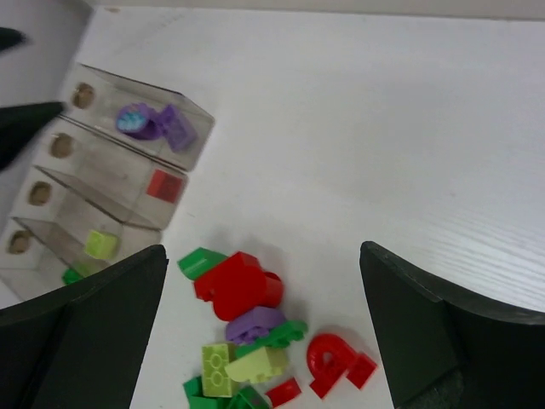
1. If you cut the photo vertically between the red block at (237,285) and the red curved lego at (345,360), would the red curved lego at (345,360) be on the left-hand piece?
No.
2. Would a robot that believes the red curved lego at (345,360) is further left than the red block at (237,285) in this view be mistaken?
Yes.
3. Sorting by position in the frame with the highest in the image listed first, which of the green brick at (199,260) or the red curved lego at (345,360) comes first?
The green brick.
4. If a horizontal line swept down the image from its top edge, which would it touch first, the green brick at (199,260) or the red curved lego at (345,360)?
The green brick.
